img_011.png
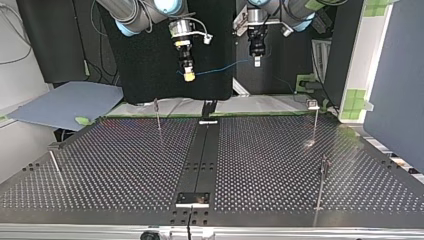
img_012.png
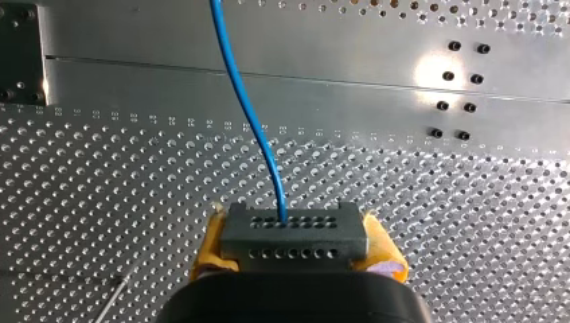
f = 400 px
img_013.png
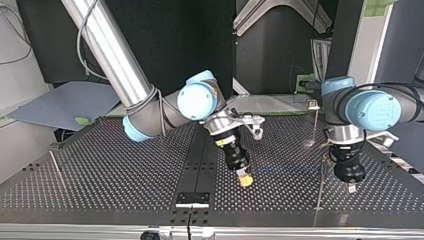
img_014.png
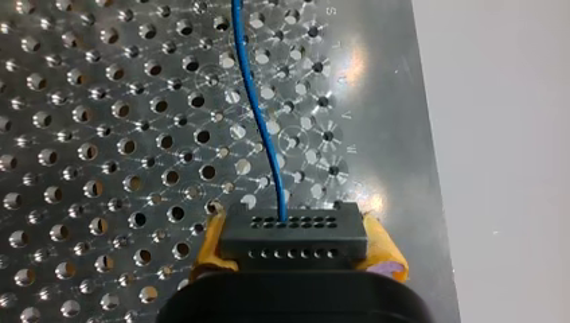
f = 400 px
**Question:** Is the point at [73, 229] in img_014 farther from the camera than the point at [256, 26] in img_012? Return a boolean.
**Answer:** false

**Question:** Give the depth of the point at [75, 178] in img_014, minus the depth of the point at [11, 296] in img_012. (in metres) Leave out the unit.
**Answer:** -0.287

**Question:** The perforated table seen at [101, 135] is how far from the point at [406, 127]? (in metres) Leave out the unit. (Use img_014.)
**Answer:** 0.170

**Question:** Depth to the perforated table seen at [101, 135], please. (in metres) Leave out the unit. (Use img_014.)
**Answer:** 0.217

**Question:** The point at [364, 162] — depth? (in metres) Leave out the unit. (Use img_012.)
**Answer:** 0.452

